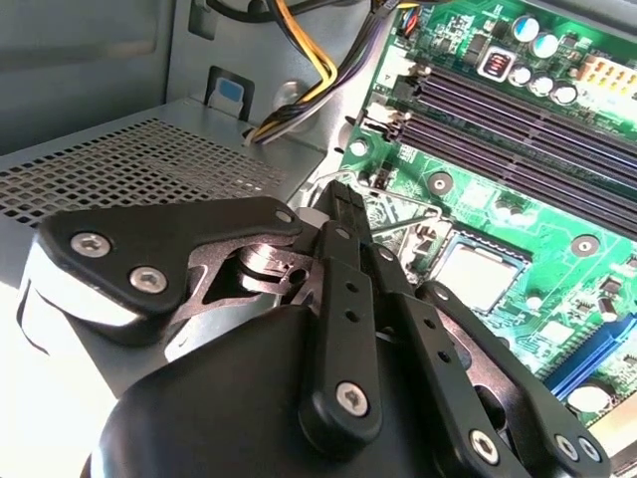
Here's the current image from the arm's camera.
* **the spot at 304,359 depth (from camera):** 0.08 metres
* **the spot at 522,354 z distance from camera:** 0.22 metres
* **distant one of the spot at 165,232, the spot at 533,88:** The spot at 533,88
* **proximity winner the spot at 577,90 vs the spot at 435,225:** The spot at 577,90
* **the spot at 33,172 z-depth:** 0.12 metres
